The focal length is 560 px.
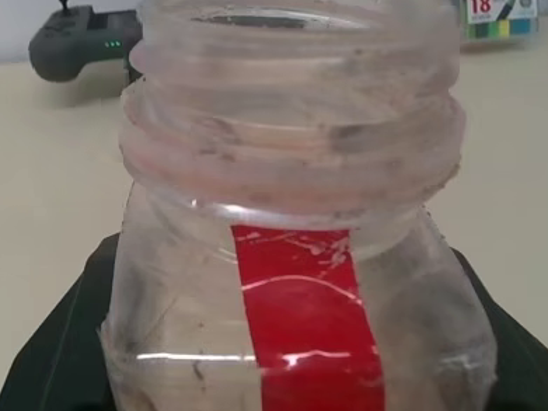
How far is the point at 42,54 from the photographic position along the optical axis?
1.257 feet

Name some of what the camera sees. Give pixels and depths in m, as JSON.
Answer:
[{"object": "game controller", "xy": [84, 41], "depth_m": 0.391}]

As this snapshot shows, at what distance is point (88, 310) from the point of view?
0.07 metres

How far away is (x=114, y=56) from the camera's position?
0.40 m

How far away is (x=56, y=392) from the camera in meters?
0.06

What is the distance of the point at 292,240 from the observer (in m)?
0.07

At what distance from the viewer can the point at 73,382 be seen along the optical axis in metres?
0.06
